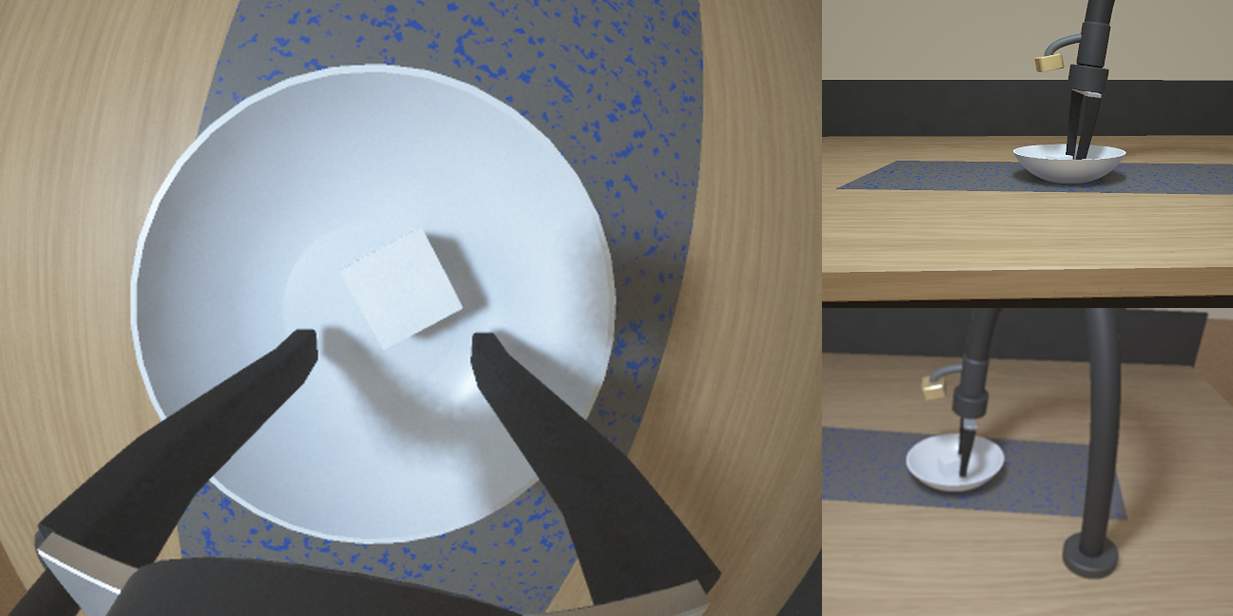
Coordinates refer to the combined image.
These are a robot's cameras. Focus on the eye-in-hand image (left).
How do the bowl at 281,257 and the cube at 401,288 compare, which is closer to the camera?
the cube
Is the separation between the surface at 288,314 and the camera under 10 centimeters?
no
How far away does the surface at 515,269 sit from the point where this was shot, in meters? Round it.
0.17 meters
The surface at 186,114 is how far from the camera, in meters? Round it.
0.16 meters
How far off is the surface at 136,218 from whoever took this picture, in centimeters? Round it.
16 centimeters
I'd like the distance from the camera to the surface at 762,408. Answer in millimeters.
211 millimeters
